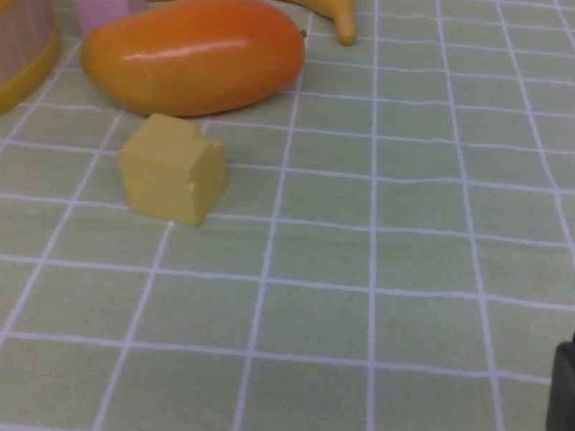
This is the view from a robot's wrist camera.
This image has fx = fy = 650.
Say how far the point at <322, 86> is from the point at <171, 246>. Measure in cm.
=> approx. 16.0 centimetres
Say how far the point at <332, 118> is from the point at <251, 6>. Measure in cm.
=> approx. 7.7 centimetres
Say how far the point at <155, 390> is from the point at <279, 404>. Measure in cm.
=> approx. 4.8 centimetres
